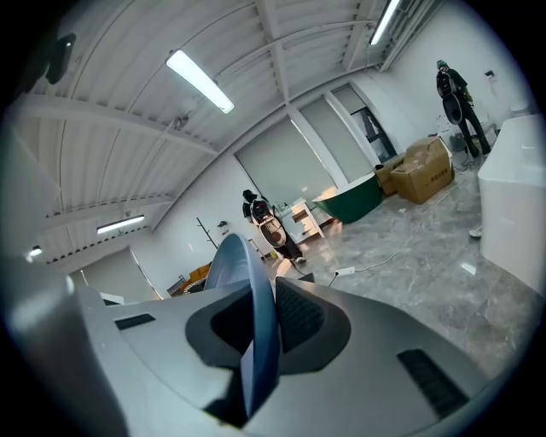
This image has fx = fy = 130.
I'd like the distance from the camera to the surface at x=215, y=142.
~2.54 meters
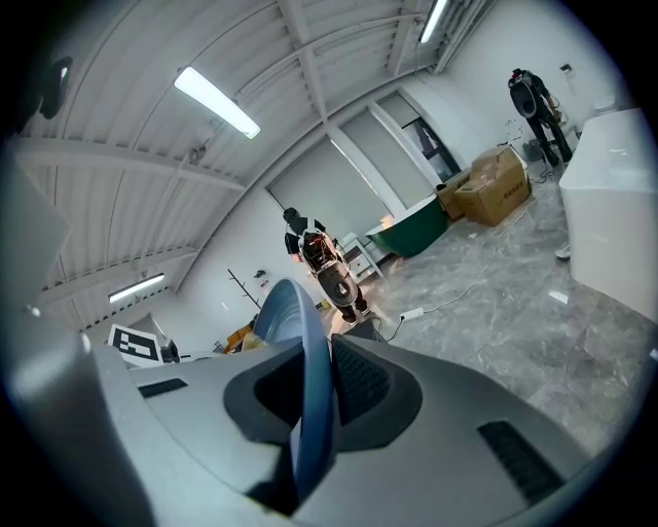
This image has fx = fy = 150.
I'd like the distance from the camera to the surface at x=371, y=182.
~2.56 meters
